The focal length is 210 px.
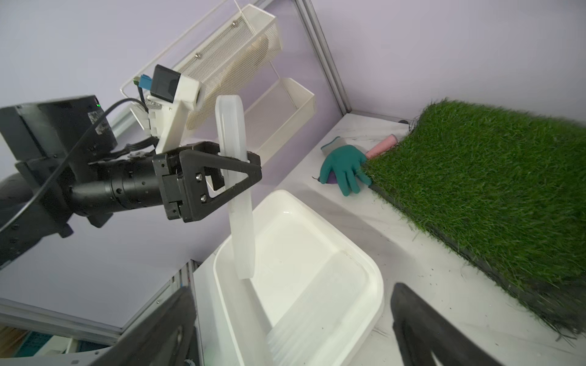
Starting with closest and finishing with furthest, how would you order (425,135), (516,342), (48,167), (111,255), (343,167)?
(48,167), (516,342), (425,135), (343,167), (111,255)

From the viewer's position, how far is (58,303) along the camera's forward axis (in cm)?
54.9

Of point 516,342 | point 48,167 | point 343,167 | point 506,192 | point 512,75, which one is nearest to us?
point 48,167

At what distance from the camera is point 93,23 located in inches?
15.72

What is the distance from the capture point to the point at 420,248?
13.75 inches

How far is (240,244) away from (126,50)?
0.466 m

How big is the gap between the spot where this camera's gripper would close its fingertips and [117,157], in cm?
24.2

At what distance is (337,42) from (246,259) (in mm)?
590

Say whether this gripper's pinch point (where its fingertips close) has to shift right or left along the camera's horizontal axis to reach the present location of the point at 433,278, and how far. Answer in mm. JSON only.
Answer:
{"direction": "right", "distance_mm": 222}

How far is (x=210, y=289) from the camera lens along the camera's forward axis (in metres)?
0.554

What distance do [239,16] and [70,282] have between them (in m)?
0.777

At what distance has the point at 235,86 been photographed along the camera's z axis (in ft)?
1.429

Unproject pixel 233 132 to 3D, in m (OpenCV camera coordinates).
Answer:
(-0.060, -0.047, 0.221)

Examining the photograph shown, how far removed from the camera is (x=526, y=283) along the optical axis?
0.250m

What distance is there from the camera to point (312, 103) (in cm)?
51.2

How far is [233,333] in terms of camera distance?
1.170 ft

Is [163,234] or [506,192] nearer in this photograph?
[506,192]

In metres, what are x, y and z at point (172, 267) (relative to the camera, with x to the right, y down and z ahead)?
(-0.382, 0.272, 0.670)

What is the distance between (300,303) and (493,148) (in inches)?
16.70

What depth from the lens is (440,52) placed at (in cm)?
39.8

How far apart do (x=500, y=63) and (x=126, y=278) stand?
0.992 meters

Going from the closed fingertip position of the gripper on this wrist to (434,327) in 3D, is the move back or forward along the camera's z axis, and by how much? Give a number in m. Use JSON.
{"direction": "back", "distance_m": 0.028}

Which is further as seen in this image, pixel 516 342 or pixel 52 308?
pixel 52 308

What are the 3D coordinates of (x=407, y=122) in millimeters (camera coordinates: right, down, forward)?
(318, -140, 552)

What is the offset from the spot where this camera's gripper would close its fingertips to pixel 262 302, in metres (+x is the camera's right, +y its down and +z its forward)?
(-0.059, 0.199, 0.350)

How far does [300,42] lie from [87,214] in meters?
0.615

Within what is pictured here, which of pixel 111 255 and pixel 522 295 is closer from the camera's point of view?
pixel 522 295
